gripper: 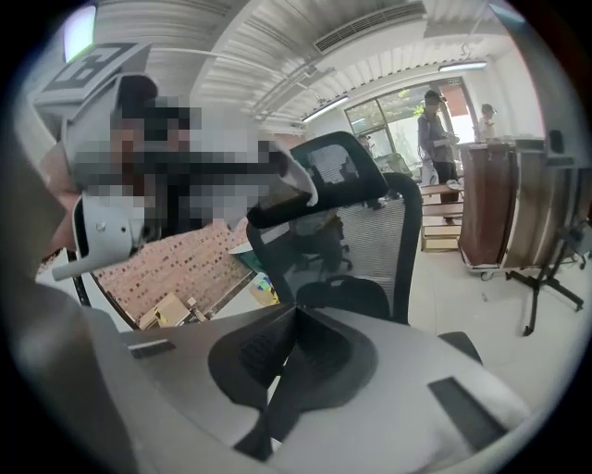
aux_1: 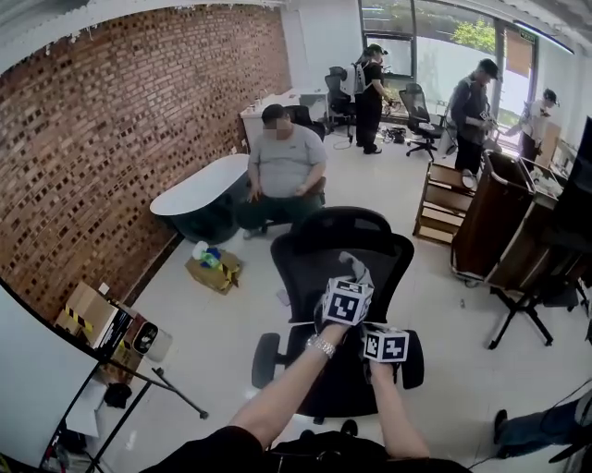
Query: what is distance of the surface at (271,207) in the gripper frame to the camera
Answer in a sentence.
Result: From where the picture was taken, the surface at (271,207) in the gripper frame is about 0.34 m away.
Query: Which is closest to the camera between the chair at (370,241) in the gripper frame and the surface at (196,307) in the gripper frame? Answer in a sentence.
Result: Comparing the chair at (370,241) in the gripper frame and the surface at (196,307) in the gripper frame, the smaller distance from the camera belongs to the chair at (370,241) in the gripper frame.
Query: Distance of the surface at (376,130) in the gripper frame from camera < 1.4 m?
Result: nope
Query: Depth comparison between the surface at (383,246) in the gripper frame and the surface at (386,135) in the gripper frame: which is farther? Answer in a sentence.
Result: Of the surface at (383,246) in the gripper frame and the surface at (386,135) in the gripper frame, the camera is farther from the surface at (386,135) in the gripper frame.
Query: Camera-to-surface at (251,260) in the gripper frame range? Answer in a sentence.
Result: The depth of the surface at (251,260) in the gripper frame is 1.71 m.
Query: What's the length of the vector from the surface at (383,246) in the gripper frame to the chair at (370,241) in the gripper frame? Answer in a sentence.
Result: Going straight from the surface at (383,246) in the gripper frame to the chair at (370,241) in the gripper frame covers 0.03 m.
